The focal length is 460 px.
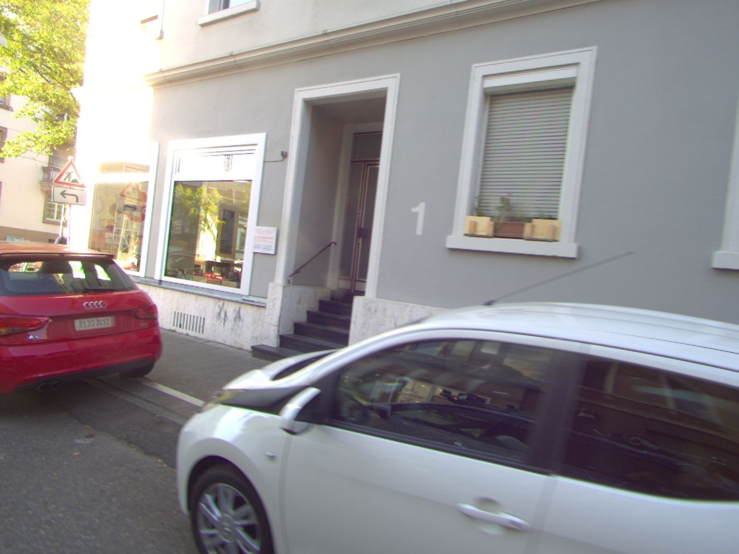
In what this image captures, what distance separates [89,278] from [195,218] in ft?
15.5

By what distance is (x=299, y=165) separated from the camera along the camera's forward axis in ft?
23.0

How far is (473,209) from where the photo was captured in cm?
543

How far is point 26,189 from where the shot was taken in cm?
3058

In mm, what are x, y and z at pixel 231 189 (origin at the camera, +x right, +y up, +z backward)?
(-3666, 2236, -12425)

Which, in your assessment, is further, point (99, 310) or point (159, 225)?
point (159, 225)

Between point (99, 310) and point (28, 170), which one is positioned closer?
point (99, 310)

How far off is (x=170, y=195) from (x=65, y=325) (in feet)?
16.4

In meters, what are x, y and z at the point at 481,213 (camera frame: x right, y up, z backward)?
(1.34, 0.73, -5.39)

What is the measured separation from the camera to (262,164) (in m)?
7.31

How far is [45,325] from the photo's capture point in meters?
4.01

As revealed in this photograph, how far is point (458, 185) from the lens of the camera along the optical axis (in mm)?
5464

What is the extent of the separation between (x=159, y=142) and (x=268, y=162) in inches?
119

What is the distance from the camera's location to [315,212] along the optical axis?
7.39m

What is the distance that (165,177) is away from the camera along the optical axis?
8.67 m

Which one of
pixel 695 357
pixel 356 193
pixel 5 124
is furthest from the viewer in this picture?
pixel 5 124

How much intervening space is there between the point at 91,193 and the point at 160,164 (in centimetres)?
252

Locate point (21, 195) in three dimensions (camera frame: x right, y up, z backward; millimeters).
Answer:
(-22291, 4980, -30344)

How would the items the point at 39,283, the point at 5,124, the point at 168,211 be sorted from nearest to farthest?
the point at 39,283, the point at 168,211, the point at 5,124

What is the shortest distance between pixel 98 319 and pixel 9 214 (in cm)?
3279

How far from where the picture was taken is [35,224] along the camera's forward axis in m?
31.2

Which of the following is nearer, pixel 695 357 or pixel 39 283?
pixel 695 357

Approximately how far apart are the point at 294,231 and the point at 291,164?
985mm
